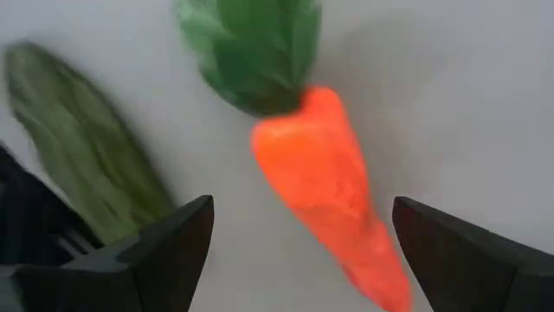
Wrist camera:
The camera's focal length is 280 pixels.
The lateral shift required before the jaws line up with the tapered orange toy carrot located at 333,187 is 1 centimetre right.
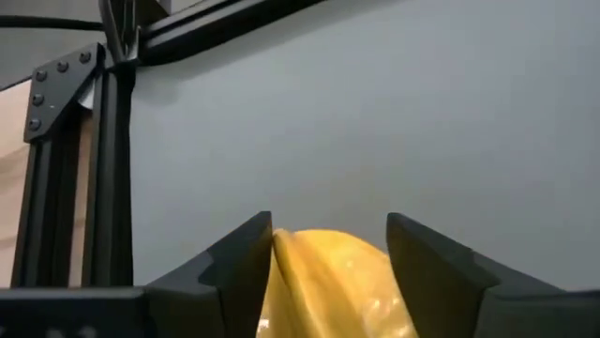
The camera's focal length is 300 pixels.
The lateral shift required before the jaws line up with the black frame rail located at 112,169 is 13 centimetres left.
